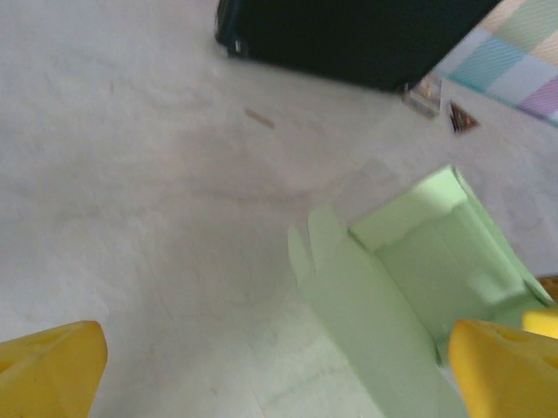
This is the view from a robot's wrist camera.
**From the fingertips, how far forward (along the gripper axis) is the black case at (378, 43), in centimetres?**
39.6

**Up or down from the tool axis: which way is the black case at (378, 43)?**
up

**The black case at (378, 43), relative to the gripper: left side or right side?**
right

